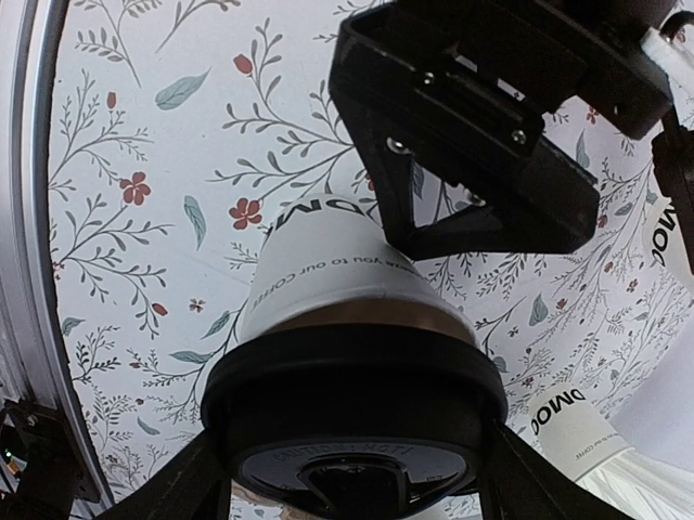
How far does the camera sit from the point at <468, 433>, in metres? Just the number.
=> 0.076
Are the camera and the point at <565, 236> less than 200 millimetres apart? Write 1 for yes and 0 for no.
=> 1
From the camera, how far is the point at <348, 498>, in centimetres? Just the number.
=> 9.1
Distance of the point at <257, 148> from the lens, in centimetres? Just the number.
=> 17.6
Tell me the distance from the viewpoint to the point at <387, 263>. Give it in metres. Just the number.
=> 0.119
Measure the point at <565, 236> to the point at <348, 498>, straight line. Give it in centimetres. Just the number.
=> 9.0
